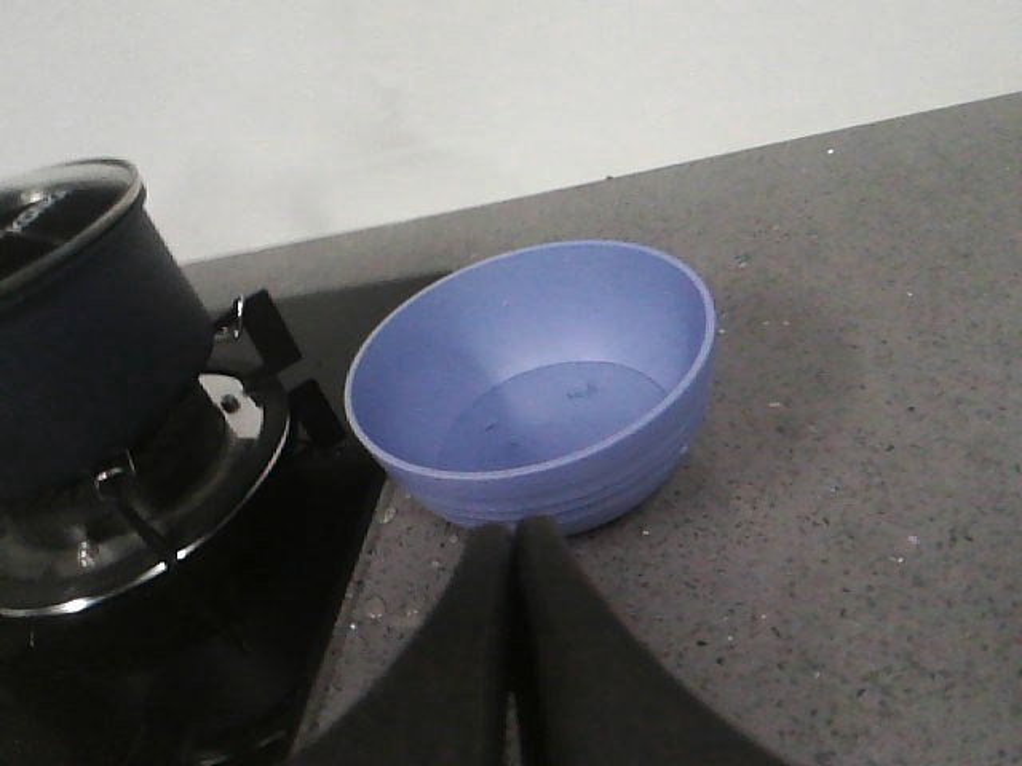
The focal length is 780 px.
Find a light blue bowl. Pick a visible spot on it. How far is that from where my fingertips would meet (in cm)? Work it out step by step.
Where the fingertips would meet: pixel (521, 578), depth: about 11.7 cm
Light blue bowl: pixel (537, 383), depth: about 37.4 cm
Forward = object depth - fingertip depth = 37.4 - 11.7 = 25.7 cm
Right of the fingertips: about 0.9 cm
Down from the fingertips: about -2.3 cm
Distance = sqrt(forward^2 + right^2 + down^2) = sqrt(25.7^2 + 0.9^2 + (-2.3)^2) = 25.8 cm
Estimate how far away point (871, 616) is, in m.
0.257
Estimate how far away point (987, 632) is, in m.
0.243
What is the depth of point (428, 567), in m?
0.324
